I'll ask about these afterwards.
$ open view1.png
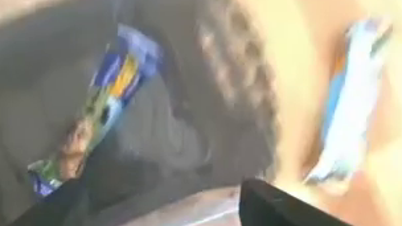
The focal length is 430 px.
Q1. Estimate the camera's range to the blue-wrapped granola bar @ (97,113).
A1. 286 millimetres

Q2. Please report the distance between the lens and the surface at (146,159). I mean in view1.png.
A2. 318 millimetres

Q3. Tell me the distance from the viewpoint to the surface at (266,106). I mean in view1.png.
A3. 350 millimetres

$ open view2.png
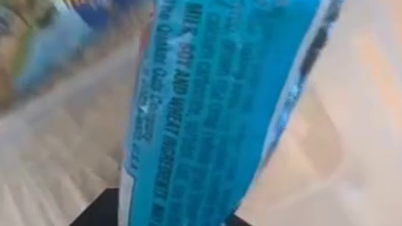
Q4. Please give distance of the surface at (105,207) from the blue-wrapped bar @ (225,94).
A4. 39 millimetres

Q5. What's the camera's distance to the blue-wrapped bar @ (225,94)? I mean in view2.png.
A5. 63 millimetres

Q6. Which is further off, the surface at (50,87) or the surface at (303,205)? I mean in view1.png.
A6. the surface at (50,87)

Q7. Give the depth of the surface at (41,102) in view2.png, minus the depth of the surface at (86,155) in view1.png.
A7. -52 millimetres

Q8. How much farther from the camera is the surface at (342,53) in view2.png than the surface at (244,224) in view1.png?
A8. 150 millimetres

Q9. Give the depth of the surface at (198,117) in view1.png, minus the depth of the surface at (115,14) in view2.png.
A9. 120 millimetres

